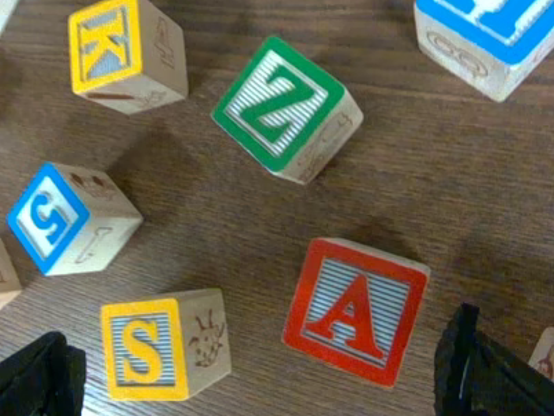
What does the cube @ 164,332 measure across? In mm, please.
41

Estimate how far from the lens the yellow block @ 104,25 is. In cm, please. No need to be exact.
16

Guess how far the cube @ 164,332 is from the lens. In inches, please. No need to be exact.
5

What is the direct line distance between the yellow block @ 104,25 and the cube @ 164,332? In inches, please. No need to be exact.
4

